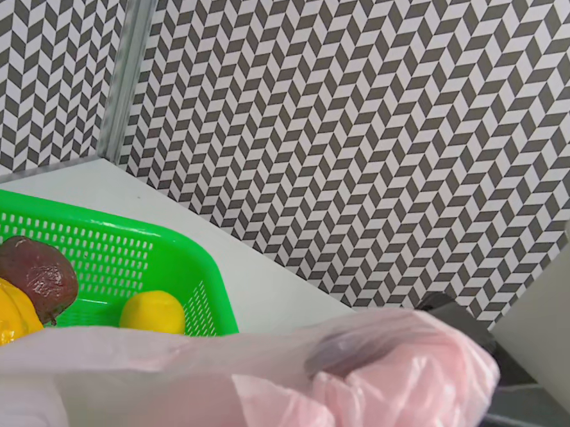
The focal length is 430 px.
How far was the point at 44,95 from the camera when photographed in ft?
2.189

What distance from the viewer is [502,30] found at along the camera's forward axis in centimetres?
65.6

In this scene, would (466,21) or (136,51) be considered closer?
(466,21)

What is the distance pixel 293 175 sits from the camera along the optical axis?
2.592 ft

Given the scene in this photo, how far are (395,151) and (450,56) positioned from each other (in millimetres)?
150

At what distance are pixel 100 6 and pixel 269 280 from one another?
486mm

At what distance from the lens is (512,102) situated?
0.673 m

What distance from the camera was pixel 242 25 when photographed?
0.748 meters

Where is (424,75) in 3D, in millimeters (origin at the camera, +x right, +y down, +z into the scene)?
(216, -195, 695)

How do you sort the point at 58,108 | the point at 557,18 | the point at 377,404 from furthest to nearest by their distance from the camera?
the point at 58,108, the point at 557,18, the point at 377,404

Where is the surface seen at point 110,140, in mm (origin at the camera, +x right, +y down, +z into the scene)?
(-332, -125, 831)

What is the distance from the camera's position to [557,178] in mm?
681

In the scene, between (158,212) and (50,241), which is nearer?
(50,241)

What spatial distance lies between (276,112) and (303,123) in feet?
0.172

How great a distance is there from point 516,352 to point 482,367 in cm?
9.0

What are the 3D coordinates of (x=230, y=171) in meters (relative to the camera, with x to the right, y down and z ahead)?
(-0.100, -0.067, 0.819)

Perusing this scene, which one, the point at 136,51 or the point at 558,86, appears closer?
the point at 558,86

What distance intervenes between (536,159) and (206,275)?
0.539 metres

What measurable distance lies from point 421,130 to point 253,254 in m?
0.336

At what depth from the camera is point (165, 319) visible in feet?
1.424

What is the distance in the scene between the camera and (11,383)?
0.116 metres

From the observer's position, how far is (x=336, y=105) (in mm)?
741

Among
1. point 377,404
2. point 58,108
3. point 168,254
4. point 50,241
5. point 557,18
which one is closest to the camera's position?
point 377,404
